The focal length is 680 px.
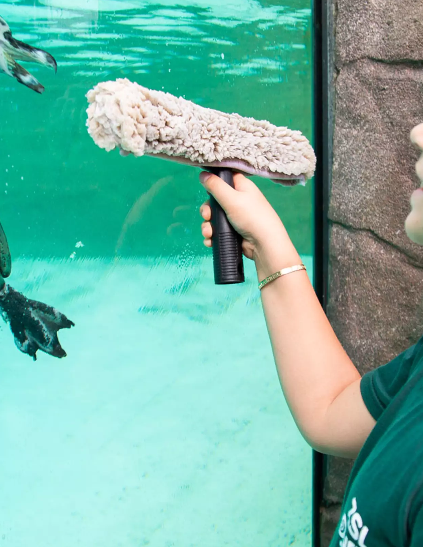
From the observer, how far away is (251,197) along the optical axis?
3.35 ft

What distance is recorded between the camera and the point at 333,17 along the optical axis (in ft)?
4.97

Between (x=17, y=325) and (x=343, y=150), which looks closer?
(x=17, y=325)

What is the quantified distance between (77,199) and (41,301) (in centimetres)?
19

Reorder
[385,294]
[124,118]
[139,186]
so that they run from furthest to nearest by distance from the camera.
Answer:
[385,294] → [139,186] → [124,118]

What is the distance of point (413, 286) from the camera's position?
1471mm

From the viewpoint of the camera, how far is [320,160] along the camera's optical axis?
1.57 m

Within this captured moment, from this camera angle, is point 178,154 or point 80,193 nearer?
point 178,154

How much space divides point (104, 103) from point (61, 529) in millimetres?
796

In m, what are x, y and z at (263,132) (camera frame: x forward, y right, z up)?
(1.11, 0.08, 0.23)

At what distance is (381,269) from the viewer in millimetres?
1521

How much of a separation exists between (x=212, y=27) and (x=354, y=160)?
1.45ft

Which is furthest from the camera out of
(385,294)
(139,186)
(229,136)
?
(385,294)

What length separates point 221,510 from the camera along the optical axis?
147 centimetres

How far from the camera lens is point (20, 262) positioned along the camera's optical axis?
1.12 m

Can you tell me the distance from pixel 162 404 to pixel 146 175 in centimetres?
45

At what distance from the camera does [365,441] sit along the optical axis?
791 mm

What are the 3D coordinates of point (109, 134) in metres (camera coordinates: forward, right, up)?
(0.89, -0.13, 0.18)

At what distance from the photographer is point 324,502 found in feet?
5.49

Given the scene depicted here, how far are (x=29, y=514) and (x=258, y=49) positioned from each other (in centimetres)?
100

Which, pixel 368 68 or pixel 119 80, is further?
pixel 368 68

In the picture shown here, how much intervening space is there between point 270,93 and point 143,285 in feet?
1.60

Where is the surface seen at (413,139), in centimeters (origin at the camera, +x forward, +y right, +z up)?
(73, 21, 14)
